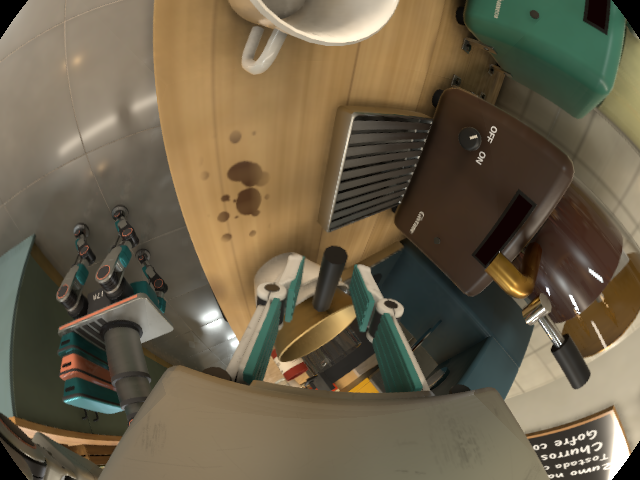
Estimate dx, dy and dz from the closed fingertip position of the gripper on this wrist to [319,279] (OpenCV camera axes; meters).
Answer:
(-0.006, -0.001, 0.010)

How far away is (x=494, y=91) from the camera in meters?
0.31

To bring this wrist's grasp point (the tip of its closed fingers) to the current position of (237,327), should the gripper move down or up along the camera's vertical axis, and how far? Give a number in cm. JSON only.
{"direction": "down", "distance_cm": 11.0}

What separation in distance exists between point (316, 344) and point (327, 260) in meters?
0.18

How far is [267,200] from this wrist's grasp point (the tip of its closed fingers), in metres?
0.10

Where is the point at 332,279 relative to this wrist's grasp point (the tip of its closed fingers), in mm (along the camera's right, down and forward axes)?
(3, -3, 0)

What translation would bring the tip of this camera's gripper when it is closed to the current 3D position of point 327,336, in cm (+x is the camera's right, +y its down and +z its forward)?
(0.4, 10.0, 12.6)

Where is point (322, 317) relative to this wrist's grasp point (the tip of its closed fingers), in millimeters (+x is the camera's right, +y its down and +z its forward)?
(-4, 39, 34)

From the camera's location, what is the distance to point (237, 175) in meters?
0.17

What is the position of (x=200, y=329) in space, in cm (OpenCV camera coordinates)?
(-117.9, 88.3, 191.5)

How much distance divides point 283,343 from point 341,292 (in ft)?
0.27

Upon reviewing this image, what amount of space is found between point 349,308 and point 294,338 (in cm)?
10.2

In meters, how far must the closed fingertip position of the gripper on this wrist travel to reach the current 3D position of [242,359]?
0.10

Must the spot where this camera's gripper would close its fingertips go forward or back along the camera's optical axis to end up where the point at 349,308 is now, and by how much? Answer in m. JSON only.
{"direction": "forward", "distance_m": 0.110}

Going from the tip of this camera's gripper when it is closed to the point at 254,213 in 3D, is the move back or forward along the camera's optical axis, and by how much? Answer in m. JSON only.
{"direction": "forward", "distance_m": 0.036}

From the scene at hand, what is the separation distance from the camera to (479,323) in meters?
0.37

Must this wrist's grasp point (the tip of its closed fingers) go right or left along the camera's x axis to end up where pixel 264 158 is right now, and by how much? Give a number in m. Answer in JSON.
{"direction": "left", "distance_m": 0.051}

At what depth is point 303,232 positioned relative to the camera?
10.69 inches

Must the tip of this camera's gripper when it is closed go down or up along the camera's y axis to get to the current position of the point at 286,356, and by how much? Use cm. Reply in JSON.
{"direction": "down", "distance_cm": 10.9}

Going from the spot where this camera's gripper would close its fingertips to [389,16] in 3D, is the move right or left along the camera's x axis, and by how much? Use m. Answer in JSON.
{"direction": "right", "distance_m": 0.029}
